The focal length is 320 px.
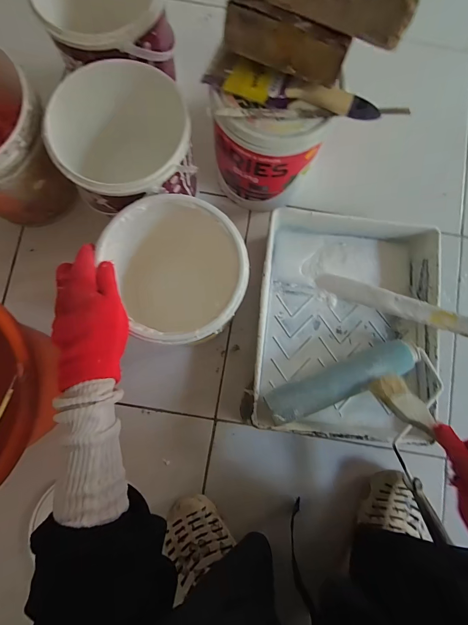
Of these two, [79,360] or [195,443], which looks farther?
[195,443]

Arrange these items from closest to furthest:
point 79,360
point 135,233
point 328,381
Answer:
point 79,360
point 135,233
point 328,381

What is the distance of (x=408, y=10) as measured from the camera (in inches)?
12.07

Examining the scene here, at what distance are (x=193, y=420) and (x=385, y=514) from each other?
1.073 ft

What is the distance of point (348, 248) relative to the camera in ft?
1.85

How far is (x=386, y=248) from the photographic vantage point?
61.3cm

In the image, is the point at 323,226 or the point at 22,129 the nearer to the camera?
the point at 22,129

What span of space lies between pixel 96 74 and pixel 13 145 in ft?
0.46

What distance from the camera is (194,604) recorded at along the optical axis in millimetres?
366

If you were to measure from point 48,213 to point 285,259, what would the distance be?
16.91 inches

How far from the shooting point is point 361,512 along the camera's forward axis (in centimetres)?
49.9

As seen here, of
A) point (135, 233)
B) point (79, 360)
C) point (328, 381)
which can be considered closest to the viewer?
point (79, 360)

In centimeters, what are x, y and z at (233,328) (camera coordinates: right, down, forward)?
(-0.1, 2.9, 55.8)

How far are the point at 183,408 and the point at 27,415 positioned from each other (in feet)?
0.80

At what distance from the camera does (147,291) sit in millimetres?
508

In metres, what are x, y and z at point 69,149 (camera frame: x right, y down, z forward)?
(-0.221, -0.219, 0.427)

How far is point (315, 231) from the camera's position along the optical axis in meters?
0.56

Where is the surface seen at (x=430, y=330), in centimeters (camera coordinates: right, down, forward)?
(31.7, 2.9, 51.0)

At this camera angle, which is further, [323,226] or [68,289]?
[323,226]

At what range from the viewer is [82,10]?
488 millimetres

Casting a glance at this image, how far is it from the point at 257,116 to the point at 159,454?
52.1 cm

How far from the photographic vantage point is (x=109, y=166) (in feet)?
1.96

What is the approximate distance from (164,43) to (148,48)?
5.2 centimetres
